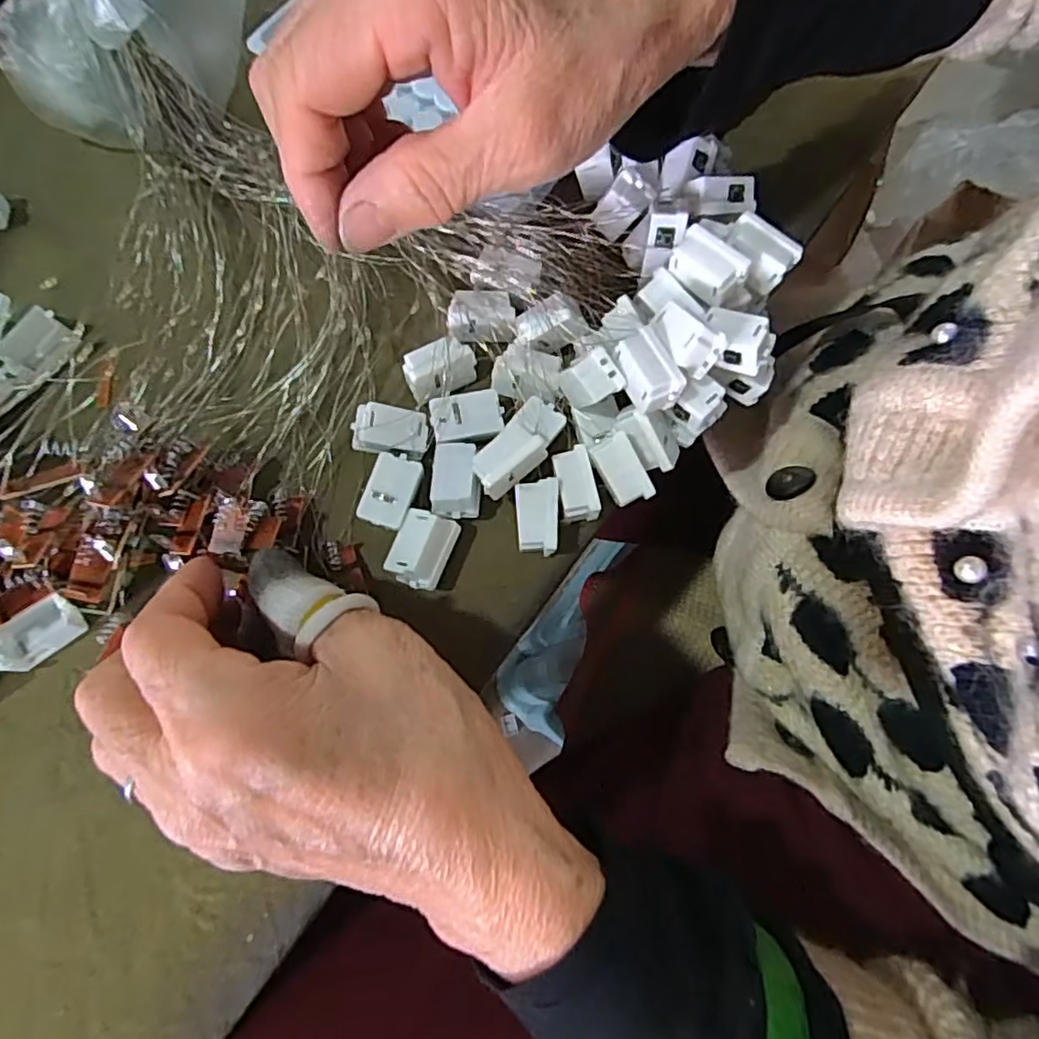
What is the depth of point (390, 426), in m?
0.23
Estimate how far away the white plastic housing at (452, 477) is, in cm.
23.3
